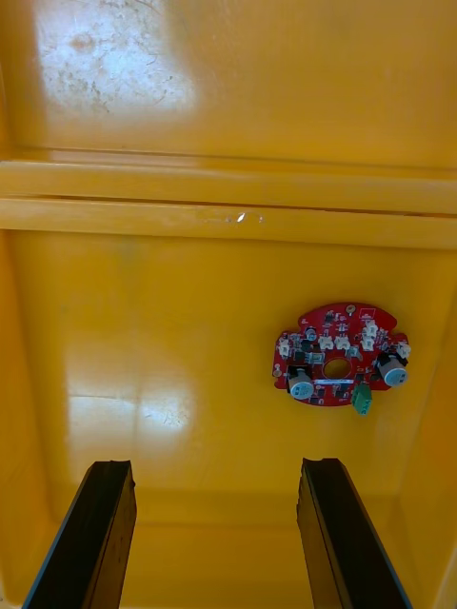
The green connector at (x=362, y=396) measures 13 millimetres across.
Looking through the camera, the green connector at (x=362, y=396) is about 267 millimetres away.
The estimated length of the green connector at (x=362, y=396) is 21 millimetres.
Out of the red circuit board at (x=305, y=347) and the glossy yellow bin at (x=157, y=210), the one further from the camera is the red circuit board.
